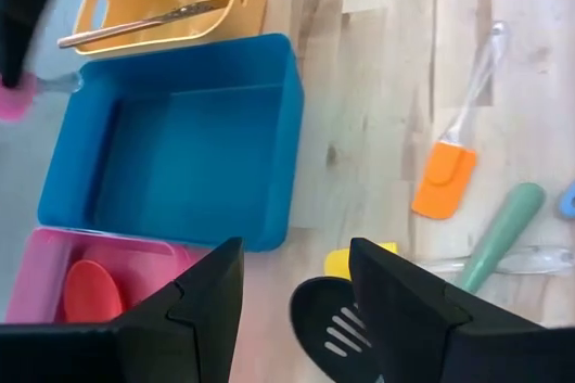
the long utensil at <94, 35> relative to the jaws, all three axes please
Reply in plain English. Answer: 19.4 centimeters to the left, 8.5 centimeters up and 31.1 centimeters forward, relative to the hand.
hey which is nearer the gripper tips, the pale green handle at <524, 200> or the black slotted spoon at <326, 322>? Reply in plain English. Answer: The nearer one: the black slotted spoon.
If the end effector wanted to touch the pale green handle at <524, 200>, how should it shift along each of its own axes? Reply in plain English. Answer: Measured from the fingertips in the gripper's frame, the pale green handle at <524, 200> lies 17.1 centimeters to the right, 3.4 centimeters down and 13.2 centimeters forward.
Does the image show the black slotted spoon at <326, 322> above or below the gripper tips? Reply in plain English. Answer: The black slotted spoon at <326, 322> appears below the gripper tips in the image.
